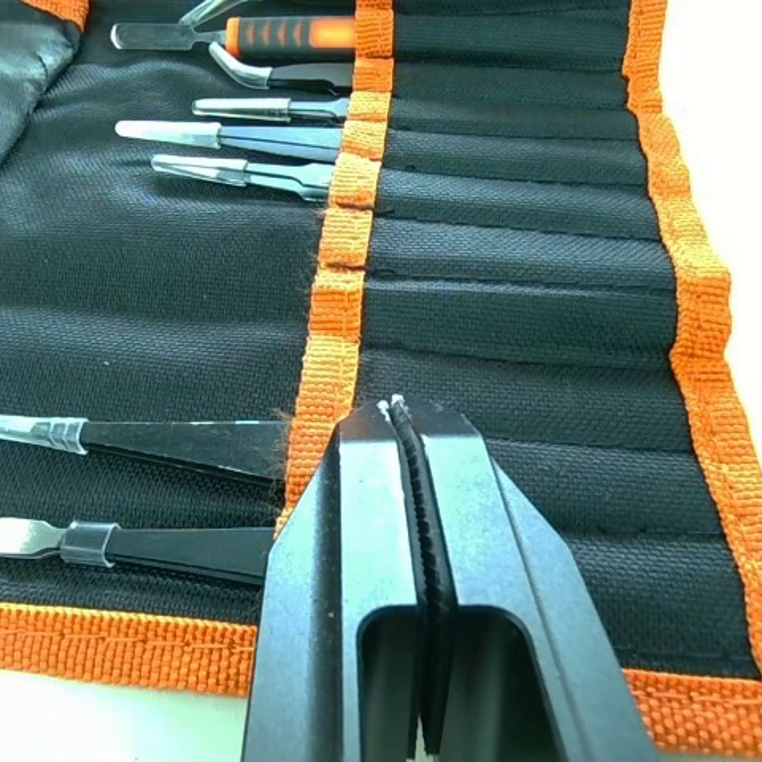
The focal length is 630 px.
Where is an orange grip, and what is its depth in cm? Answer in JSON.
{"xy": [302, 38], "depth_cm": 16.5}
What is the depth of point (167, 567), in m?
0.095
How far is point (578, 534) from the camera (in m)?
0.097
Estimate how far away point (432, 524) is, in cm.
6.7
